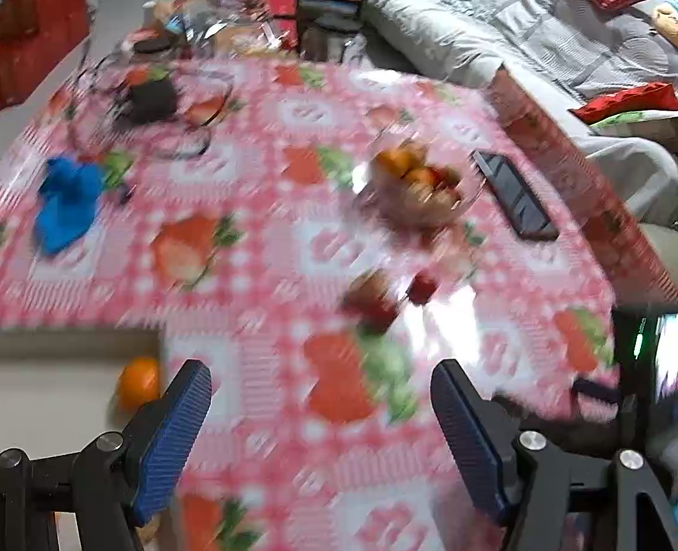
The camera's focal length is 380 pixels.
<question>depth check: the spot at (565, 40) vs the spot at (609, 170), which is farther
Return JSON.</question>
<answer>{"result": "spot at (565, 40)"}</answer>
<question>How far does the camera sit from the spot at (77, 235), in centimetres? Return JSON.</question>
<answer>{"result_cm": 28.2}</answer>
<question>Not the pixel distance, the real one: how far is the spot at (565, 40) from the spot at (77, 235), in centimetres? Return JSON.</question>
<answer>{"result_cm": 201.8}</answer>
<question>Which has more distance from the camera: the spot at (33, 232) or the spot at (476, 34)? Return JSON.</question>
<answer>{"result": "spot at (476, 34)"}</answer>
<question>How far does the spot at (481, 38) lie from the point of view of this shot, in centimetres? Return JSON.</question>
<answer>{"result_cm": 135.7}</answer>
<question>So how far away from us is the spot at (277, 104) in this picture, in centimetres? Return JSON.</question>
<answer>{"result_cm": 47.3}</answer>
